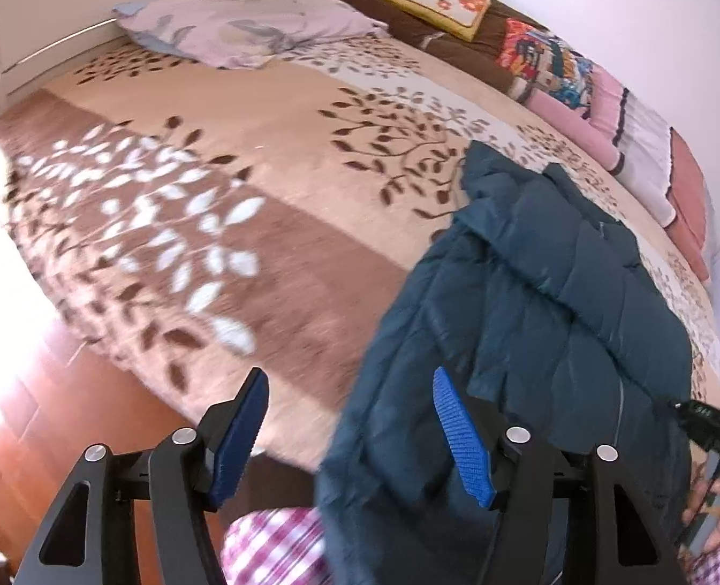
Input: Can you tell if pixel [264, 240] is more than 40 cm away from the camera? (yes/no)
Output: no
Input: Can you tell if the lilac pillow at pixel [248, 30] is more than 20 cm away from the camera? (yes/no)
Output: yes
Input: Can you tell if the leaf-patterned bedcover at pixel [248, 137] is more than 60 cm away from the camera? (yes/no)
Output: no
